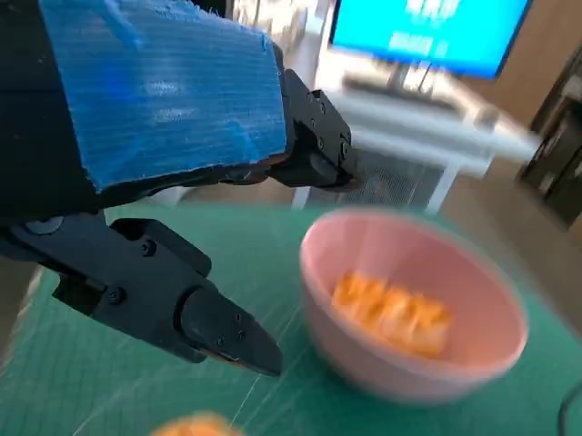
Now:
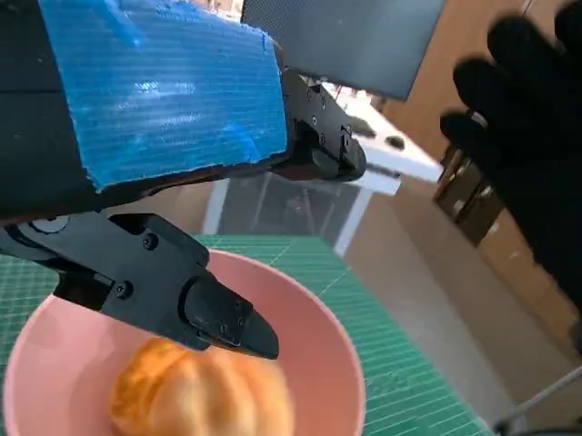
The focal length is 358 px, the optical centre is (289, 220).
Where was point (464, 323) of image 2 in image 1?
[551, 306]
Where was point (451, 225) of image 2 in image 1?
[536, 206]
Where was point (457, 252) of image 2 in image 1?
[543, 233]
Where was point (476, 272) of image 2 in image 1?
[564, 254]
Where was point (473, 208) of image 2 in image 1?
[563, 188]
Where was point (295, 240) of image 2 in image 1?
[406, 213]
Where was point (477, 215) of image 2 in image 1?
[568, 195]
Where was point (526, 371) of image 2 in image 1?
out of view
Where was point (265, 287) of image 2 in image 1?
[412, 243]
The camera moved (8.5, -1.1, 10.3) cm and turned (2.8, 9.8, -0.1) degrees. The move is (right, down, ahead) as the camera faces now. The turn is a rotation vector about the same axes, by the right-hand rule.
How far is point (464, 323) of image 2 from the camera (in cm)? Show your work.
Same point in image 1: (551, 306)
Lens distortion: small
Without the rotation = (551, 306) rotated by (-2.8, -9.8, 0.1) degrees = (469, 316)
Shift in y = 316 - 323 = -7 px, too small to triangulate
Depth by eye: about 166.5 cm
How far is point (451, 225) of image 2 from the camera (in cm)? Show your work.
Same point in image 1: (536, 206)
Lens distortion: small
Without the rotation = (536, 206) rotated by (-2.8, -9.8, 0.1) degrees = (454, 224)
Shift in x = 454 - 451 = 3 px, too small to triangulate
Depth by eye: about 259.4 cm
